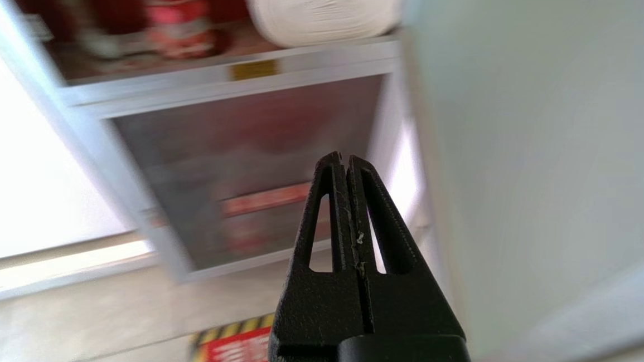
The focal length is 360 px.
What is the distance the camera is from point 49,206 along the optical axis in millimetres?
1070

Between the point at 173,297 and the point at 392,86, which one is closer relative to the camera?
the point at 392,86

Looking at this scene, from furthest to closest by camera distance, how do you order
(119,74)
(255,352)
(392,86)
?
(255,352), (392,86), (119,74)

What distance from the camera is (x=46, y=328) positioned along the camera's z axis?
4.132ft

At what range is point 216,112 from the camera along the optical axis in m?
0.707

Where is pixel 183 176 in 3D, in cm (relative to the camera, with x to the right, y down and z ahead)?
(-31.5, -1.0, 82.5)

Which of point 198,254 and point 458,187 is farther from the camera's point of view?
point 198,254

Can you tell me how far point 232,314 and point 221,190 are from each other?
61.5 centimetres

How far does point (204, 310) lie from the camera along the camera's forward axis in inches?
51.77

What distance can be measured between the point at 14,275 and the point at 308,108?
1.226 meters

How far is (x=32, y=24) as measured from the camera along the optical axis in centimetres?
50.7

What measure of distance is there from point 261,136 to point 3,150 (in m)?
0.661

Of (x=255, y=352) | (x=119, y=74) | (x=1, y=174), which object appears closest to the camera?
(x=119, y=74)

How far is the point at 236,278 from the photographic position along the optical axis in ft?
4.536

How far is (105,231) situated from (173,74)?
864mm

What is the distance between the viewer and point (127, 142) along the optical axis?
70.0 cm

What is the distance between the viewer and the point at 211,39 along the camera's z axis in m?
0.659

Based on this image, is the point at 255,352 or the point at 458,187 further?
the point at 255,352

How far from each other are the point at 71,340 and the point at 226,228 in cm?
75.0

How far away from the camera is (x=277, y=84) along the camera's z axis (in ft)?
2.260

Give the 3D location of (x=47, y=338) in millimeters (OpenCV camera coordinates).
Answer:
(-950, 544, 1240)

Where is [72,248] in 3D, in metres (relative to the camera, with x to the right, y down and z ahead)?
(-0.861, 0.231, 1.235)

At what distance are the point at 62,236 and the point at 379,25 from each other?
3.925 ft
